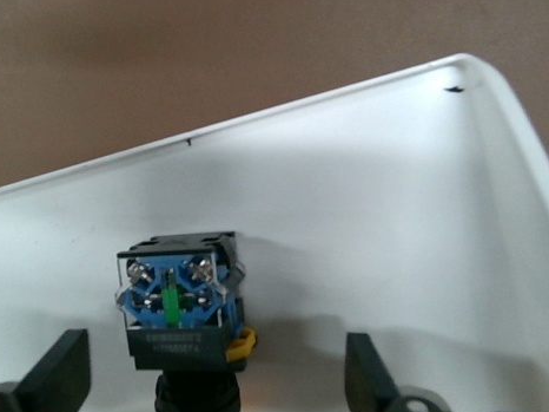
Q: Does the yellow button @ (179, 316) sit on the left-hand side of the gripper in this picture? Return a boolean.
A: True
